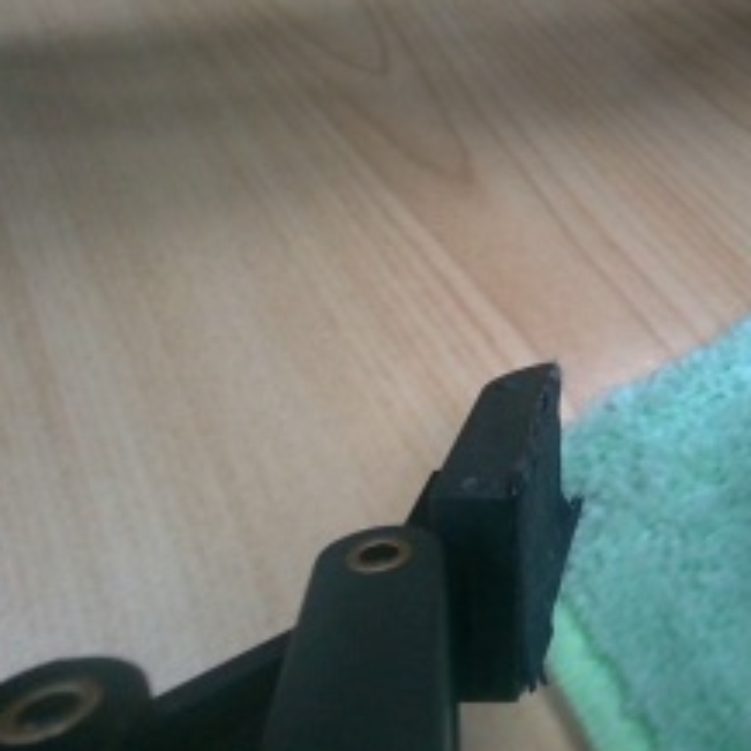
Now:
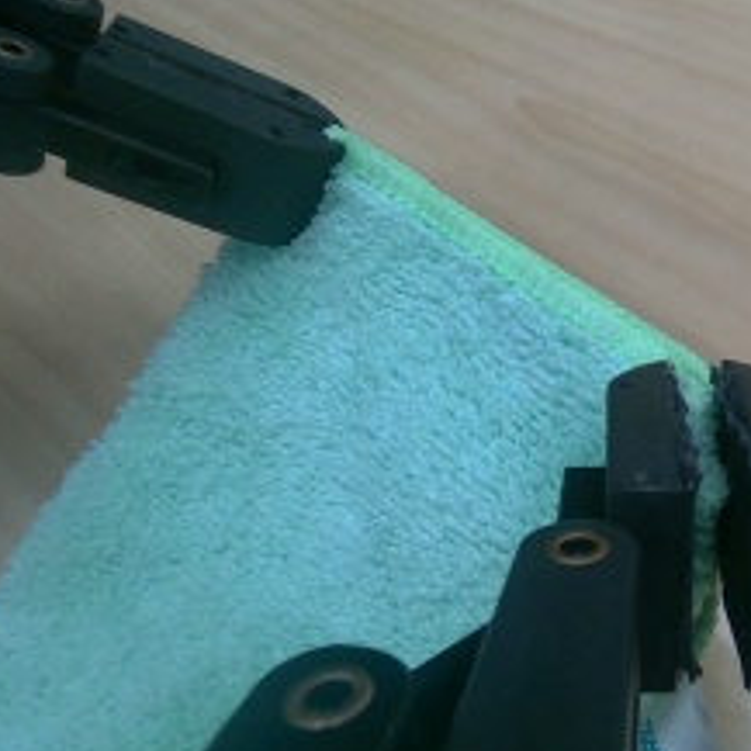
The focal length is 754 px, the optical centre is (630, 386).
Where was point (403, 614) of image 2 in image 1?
out of view
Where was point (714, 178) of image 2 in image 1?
out of view
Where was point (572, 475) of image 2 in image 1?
on the gripper
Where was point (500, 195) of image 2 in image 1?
out of view
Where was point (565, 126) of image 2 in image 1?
out of view
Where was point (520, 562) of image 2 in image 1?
on the gripper
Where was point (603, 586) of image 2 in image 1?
on the gripper
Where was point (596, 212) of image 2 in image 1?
out of view
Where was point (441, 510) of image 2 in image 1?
out of view
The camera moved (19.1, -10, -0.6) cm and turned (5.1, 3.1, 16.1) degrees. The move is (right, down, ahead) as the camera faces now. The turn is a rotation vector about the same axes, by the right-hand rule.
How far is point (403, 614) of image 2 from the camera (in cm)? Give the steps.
Same point in image 1: out of view, so can't triangulate
Depth ≈ 10.4 cm
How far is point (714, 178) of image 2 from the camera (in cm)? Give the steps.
Same point in image 1: out of view, so can't triangulate
Depth ≈ 22.3 cm
